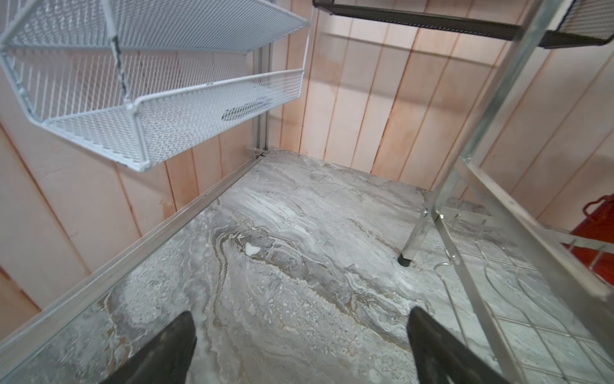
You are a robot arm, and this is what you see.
**Question:** What's the camera's distance to point (347, 320) (metres)?
**Answer:** Close to 0.226 metres.

**Question:** Is point (363, 236) more in the foreground than point (367, 68)? Reply YES or NO.
**Answer:** YES

**Question:** How far into the scene is point (344, 306), counting from the camera (metres)?
**Answer:** Approximately 0.237 metres.

**Question:** Can you measure point (347, 320) to point (514, 206) (metres)?
**Answer:** I'd say 0.170 metres.

**Question:** I'm trying to figure out if point (514, 206) or point (207, 260) is closer to the camera. Which?
**Answer:** Point (514, 206) is nearer the lens.

